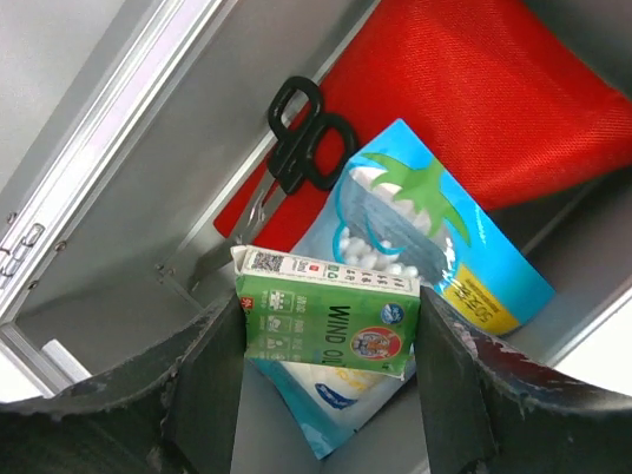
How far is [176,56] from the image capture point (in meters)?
0.149

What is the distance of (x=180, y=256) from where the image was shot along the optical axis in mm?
284

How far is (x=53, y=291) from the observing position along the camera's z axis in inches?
7.79

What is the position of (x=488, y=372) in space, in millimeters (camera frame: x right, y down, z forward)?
(30, 24, 79)

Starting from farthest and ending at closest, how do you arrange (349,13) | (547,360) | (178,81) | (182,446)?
(349,13) → (178,81) → (547,360) → (182,446)

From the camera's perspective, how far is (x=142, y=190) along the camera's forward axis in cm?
19.5

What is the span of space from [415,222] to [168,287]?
17.6 cm

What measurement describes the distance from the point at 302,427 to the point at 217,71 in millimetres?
194

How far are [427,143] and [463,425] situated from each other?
0.411 ft

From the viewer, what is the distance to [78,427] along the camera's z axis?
0.157 feet

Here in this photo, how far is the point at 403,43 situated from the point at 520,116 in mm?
57

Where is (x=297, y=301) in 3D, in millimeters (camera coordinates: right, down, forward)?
(-5, 18, 128)

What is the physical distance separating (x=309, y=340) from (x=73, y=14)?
0.458 feet

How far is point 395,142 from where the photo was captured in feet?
0.580

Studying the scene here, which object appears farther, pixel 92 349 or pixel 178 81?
pixel 92 349

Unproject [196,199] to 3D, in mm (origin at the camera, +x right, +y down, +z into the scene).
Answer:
(-64, -20, 251)

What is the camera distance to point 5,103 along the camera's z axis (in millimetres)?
173

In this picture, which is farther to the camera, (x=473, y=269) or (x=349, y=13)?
(x=349, y=13)

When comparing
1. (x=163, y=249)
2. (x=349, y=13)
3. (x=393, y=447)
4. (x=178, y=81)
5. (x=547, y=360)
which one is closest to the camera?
(x=547, y=360)

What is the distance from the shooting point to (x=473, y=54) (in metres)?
0.180

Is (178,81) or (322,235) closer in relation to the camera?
(178,81)

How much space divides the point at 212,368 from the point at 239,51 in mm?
124

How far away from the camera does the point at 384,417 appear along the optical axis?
0.744 ft
